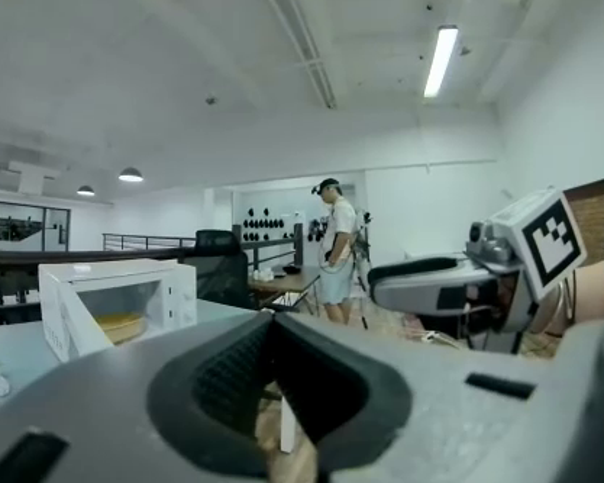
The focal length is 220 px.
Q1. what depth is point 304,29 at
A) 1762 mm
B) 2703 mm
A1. A

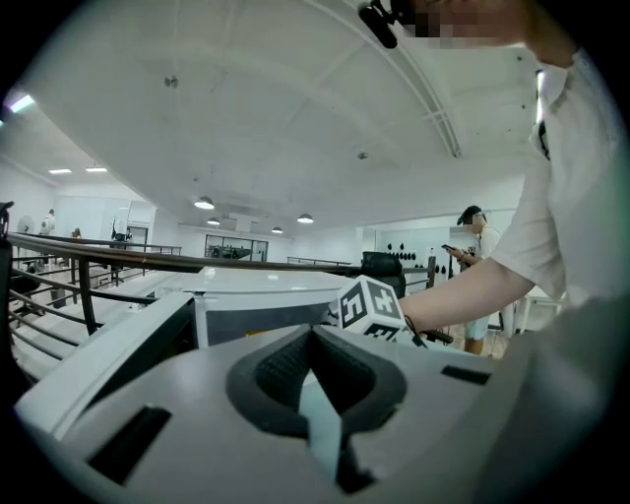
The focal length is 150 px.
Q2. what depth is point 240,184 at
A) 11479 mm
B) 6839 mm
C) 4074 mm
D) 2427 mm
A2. C

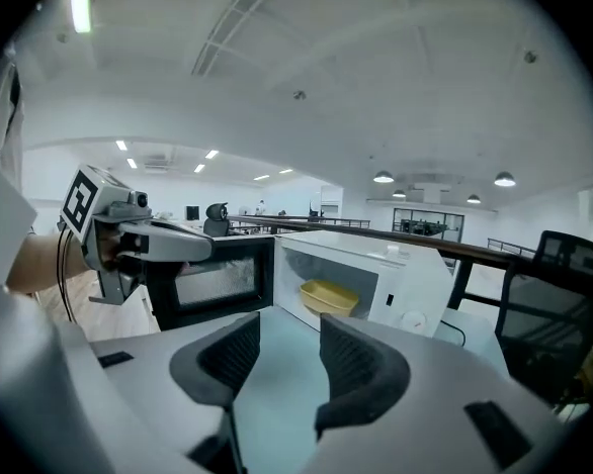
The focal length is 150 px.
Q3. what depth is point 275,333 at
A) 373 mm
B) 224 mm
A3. A

